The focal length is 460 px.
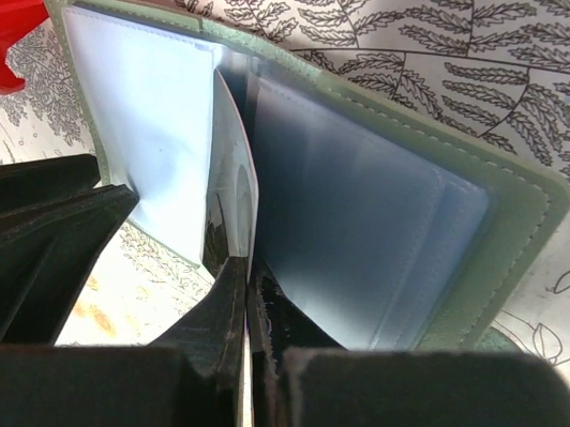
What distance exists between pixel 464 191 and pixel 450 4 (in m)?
0.04

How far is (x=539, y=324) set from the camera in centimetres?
12.0

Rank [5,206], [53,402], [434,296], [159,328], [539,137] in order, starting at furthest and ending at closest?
[159,328]
[5,206]
[434,296]
[539,137]
[53,402]

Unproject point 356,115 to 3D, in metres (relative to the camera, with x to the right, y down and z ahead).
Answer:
(0.018, -0.025, 0.117)

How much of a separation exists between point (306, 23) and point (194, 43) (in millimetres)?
37

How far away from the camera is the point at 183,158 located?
0.16m

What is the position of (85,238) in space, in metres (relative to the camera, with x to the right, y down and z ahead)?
(-0.077, 0.009, 0.172)

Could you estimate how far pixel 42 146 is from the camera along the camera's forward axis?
0.23 metres

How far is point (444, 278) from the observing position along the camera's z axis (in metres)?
0.12

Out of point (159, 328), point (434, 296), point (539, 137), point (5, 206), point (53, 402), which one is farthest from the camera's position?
point (159, 328)

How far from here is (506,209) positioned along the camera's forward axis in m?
0.11

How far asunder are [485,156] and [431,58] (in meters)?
0.03

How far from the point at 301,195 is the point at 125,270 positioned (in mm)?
146

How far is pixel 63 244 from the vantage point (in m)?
0.17

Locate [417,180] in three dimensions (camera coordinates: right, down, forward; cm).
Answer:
(3.1, -0.8, 11.2)

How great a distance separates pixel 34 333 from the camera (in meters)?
0.17

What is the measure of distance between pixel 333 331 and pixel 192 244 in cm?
7.1

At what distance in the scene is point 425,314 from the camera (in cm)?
12.8

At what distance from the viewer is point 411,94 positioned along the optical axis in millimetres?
109

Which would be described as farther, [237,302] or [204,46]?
[204,46]

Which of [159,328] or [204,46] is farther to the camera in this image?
[159,328]

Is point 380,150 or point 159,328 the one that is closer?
point 380,150

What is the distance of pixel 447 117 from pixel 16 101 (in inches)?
8.29
